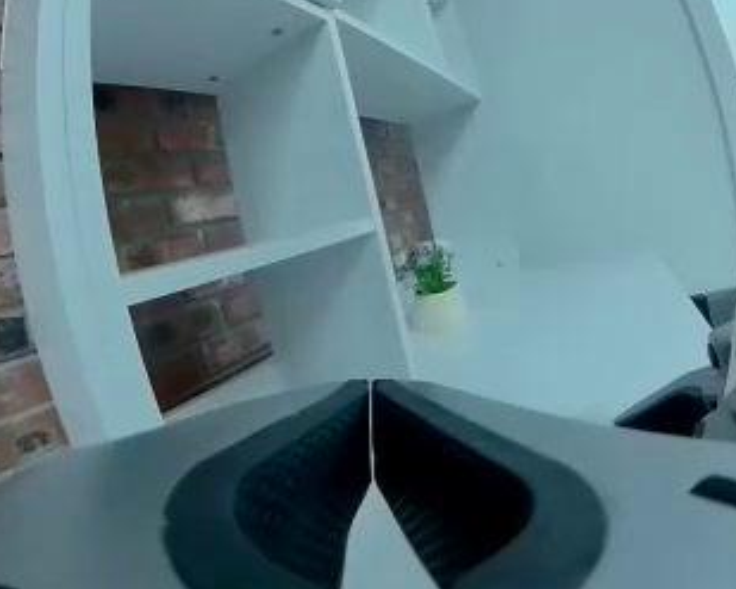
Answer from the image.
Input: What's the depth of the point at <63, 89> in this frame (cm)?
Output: 13.3
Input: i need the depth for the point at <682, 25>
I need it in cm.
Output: 68.9
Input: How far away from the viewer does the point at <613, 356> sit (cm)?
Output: 45.5
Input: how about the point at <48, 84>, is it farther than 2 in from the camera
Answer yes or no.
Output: yes
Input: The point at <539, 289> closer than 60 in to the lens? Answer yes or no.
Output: yes
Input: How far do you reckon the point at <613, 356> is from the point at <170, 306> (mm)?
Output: 624
